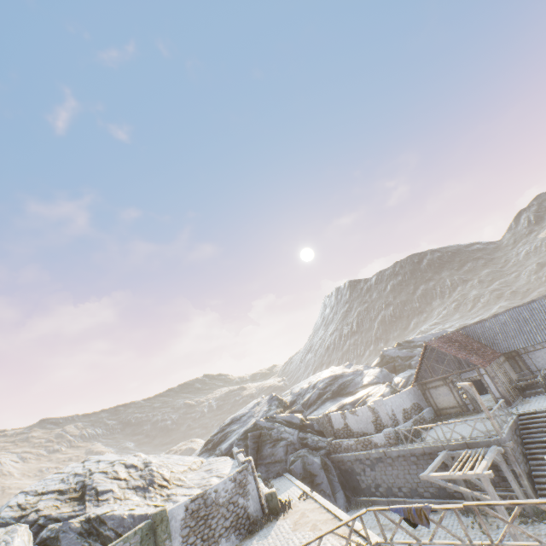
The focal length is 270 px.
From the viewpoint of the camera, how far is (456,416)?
21.8m

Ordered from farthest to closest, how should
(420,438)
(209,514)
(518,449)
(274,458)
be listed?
(274,458) > (420,438) > (518,449) > (209,514)

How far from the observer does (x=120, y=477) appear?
65.5 ft

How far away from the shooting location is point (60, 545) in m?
12.6

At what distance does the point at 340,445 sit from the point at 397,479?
5.13 meters

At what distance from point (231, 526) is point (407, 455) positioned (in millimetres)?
12584

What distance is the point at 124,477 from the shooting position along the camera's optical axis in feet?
65.6

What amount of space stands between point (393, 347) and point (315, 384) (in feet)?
50.1

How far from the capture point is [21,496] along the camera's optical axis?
17766 mm

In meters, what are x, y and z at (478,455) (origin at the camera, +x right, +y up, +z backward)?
(12.11, -10.80, -16.11)

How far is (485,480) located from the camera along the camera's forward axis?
42.4 feet

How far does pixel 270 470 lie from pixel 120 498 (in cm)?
1229

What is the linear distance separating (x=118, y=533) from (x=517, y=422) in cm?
2340

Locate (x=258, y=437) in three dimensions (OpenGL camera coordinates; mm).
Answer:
(-1461, -16073, -26719)

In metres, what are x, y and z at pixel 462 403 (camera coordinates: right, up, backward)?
(15.14, -10.38, -21.78)

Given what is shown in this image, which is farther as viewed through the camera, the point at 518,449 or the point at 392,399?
the point at 392,399

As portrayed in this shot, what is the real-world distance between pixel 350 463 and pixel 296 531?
11.1 m

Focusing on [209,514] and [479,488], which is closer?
[209,514]

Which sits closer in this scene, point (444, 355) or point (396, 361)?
point (444, 355)

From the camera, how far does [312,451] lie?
24656 millimetres

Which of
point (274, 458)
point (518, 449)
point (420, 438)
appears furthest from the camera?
point (274, 458)

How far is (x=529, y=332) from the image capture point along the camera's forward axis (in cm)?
2269

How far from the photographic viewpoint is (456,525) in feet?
49.5
